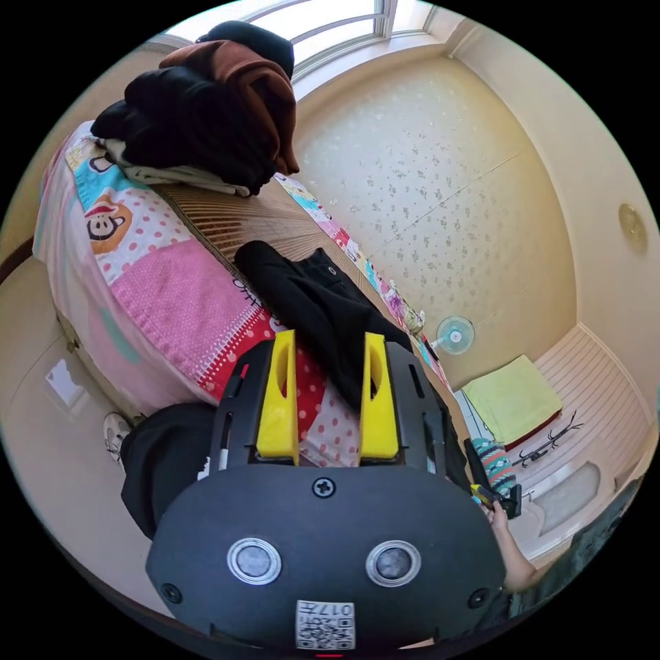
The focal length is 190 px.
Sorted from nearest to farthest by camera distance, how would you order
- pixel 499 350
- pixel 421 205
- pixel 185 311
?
pixel 185 311, pixel 421 205, pixel 499 350

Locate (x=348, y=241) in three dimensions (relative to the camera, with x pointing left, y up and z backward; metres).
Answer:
(-0.115, 0.685, -1.294)

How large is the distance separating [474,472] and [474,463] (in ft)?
0.151

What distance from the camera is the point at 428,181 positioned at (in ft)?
3.739

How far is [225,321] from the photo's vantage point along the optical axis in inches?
6.18

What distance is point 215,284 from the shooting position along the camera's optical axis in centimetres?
16.6

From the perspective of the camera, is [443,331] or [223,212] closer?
[223,212]

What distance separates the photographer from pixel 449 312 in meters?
1.694

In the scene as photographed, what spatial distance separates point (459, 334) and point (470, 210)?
43.03 inches

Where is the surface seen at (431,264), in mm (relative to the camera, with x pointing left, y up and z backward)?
(-868, 635, -1499)

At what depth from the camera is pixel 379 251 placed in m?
1.520

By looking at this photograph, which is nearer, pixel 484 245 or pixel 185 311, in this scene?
pixel 185 311

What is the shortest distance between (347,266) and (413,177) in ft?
3.974

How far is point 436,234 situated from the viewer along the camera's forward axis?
136.0 centimetres

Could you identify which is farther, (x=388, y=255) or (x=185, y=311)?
(x=388, y=255)

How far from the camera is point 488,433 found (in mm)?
1442

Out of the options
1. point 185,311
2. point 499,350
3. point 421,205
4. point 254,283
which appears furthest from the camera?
point 499,350

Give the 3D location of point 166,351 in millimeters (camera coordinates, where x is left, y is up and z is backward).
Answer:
(126, -11, -114)

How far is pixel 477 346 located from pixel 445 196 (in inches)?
61.87

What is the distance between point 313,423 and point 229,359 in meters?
0.100

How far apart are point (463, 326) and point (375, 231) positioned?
111.0cm

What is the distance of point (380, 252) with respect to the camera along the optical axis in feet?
4.993

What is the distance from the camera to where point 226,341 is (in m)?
0.150
